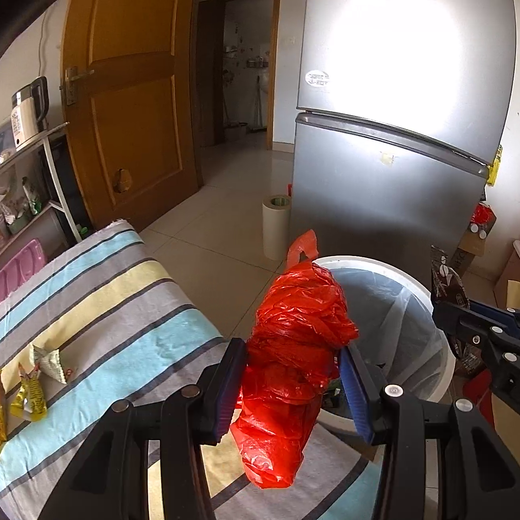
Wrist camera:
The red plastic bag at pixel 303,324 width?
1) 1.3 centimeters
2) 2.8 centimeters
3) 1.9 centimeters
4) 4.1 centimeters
4
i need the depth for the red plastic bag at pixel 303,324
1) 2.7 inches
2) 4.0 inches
2
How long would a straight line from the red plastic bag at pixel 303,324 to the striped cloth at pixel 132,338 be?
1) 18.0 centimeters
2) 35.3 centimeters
1
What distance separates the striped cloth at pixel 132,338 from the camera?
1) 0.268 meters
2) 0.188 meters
2
